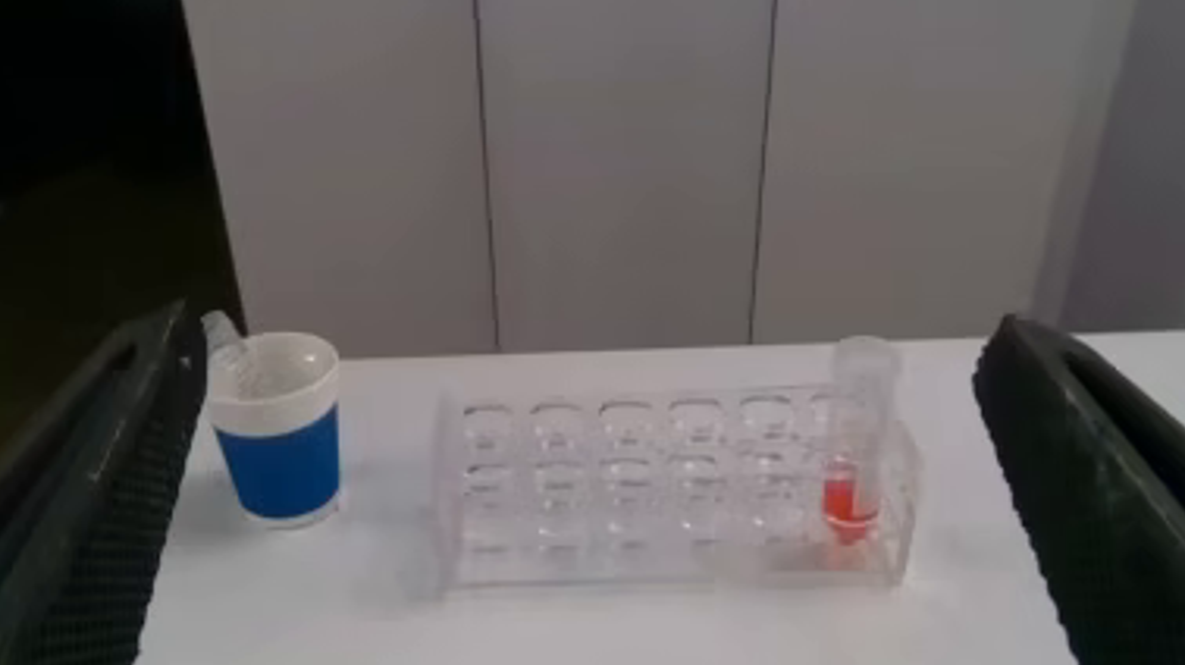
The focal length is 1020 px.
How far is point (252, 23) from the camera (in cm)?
120.2
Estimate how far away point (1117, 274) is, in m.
1.397
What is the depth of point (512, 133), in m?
1.458
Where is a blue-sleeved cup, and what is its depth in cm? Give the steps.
Location: (274, 428)
Endpoints: (271, 333), (276, 525)
Span in pixels = sqrt((276 - 271)**2 + (525 - 333)**2) = 192 px
Physical span ~ 10.9 cm
Depth = focal length * physical span / span in pixels = 1020 * 10.9 / 192 = 57.9 cm
